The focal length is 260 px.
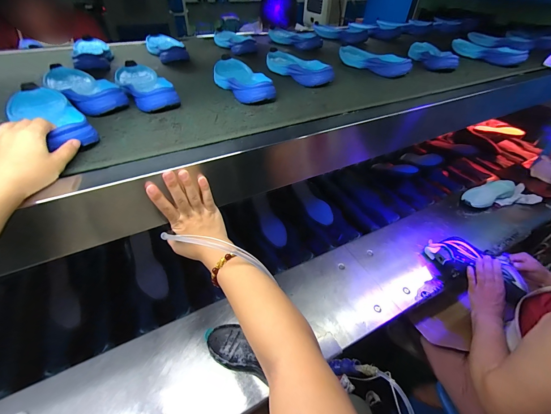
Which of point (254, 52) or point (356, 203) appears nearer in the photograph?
point (254, 52)

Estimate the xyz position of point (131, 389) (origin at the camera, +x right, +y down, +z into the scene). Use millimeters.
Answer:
(-284, 360, 522)

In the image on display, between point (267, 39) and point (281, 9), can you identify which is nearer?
point (267, 39)

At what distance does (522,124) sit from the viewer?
1.25 meters

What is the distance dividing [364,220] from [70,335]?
97.5 centimetres

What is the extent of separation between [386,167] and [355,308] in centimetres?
74.7

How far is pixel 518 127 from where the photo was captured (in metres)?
1.28

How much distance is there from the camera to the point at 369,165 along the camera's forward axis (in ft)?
3.91

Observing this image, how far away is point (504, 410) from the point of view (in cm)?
45.1

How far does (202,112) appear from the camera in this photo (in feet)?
1.70

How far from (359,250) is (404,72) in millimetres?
502

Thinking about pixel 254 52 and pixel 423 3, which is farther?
pixel 423 3

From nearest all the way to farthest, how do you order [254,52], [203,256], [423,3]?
[203,256] < [254,52] < [423,3]

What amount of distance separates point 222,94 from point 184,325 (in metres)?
0.54

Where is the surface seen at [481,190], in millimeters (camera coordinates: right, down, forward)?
(771, -63, 992)

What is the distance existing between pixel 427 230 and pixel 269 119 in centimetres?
69.7

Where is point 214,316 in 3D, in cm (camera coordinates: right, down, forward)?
(-14.5, 26.2, 63.4)

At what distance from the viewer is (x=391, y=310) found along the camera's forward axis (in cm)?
67.3

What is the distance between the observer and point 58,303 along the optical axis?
680mm

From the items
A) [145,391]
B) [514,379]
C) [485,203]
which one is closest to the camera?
[514,379]

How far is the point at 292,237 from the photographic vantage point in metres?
0.91

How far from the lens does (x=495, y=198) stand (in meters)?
0.97

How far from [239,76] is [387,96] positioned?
1.120 feet
